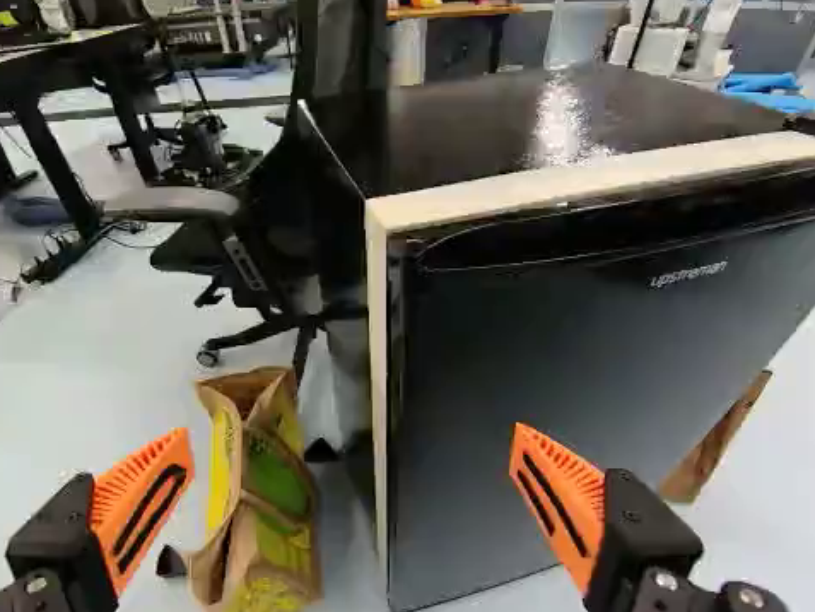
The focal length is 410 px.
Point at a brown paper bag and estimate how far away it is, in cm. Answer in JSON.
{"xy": [272, 503], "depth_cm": 79.2}
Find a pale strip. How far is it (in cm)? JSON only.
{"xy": [622, 176], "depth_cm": 30.0}
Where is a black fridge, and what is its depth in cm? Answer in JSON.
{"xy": [571, 399], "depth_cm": 39.9}
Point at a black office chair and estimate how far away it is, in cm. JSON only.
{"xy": [342, 24], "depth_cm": 67.5}
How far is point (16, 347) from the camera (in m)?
1.47
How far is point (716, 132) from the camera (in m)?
0.35
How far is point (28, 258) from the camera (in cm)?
196.8
